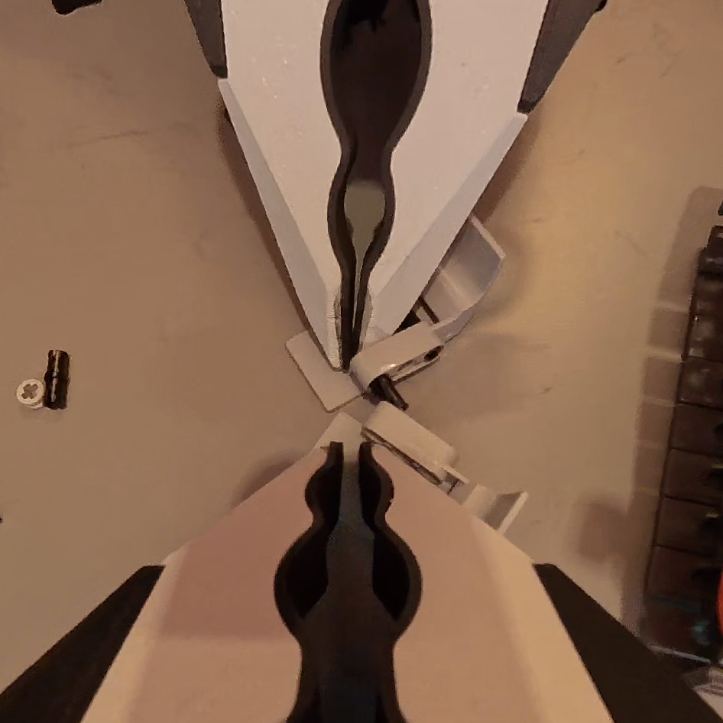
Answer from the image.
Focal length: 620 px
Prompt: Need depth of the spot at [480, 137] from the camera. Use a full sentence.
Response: Looking through the camera, the spot at [480, 137] is about 13.4 cm away.

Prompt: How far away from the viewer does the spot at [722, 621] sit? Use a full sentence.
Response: The image puts the spot at [722, 621] at a depth of 11.9 cm.

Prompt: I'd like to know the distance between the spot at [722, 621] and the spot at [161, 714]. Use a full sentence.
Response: As the crow flies, the spot at [722, 621] to the spot at [161, 714] is 11.4 cm.

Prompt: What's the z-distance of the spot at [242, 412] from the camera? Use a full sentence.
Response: From the viewpoint of this photo, the spot at [242, 412] is 16.4 cm away.

